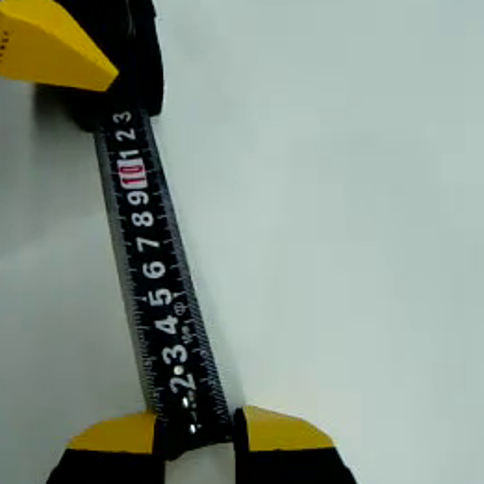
How wide must the gripper open to fit around the tape measure at (180,375), in m? Round it.
Answer:
about 0.02 m
